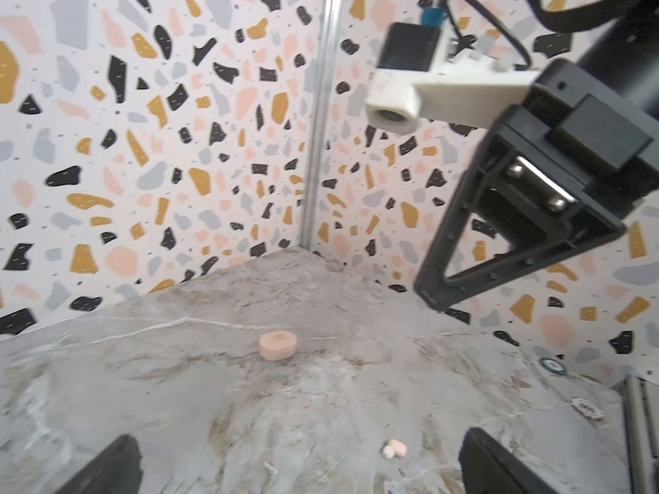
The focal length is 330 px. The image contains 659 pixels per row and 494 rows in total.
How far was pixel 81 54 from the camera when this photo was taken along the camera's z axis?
1.417 feet

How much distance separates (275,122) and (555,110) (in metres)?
0.684

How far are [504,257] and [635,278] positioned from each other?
61.4 centimetres

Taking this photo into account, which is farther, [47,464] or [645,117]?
[47,464]

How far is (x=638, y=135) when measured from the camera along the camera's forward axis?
13.6cm

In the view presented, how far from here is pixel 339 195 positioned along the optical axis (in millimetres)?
894

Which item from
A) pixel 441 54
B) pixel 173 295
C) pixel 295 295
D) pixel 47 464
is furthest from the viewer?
pixel 295 295

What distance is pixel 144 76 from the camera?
1.661ft

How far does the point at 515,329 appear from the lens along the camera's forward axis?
0.709 metres

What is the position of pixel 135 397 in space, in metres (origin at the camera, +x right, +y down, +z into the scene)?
(-0.243, 0.176, 0.373)

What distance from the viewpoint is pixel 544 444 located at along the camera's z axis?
0.434m

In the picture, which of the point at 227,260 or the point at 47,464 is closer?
the point at 47,464

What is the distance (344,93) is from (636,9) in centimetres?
70.9

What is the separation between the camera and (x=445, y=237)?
6.57 inches

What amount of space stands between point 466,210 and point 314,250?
2.693 ft

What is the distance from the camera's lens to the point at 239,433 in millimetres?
359

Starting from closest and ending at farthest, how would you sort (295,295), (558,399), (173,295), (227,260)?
(558,399) → (173,295) → (295,295) → (227,260)

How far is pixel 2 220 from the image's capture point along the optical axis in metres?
0.405

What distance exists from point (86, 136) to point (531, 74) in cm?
54.9

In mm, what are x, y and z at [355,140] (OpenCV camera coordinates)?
(59, -243, 837)

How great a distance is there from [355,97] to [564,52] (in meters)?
0.393

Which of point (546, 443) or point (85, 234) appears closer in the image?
point (546, 443)

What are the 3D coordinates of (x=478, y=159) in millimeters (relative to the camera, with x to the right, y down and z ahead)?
(67, -36, 157)
